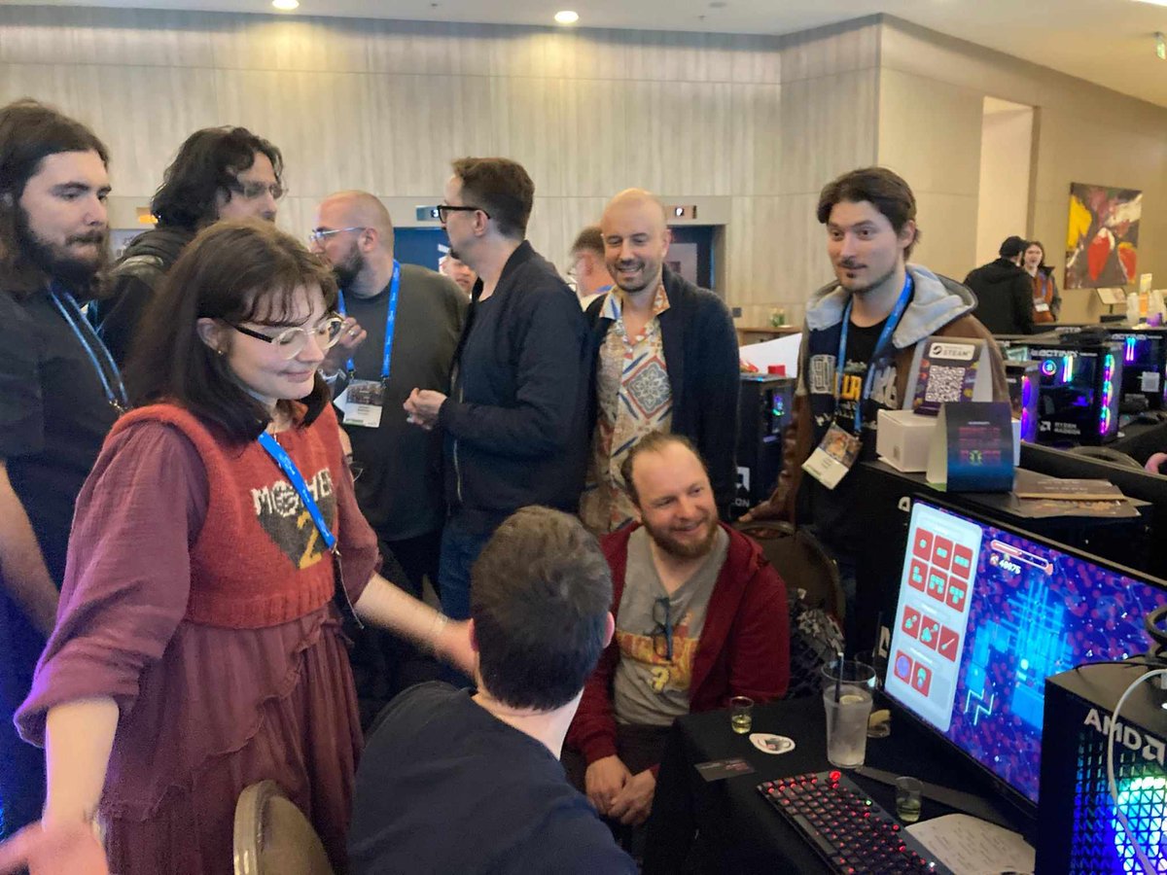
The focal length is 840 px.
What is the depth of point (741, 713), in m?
1.421
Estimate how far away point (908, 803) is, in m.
1.160
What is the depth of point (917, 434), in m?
1.438
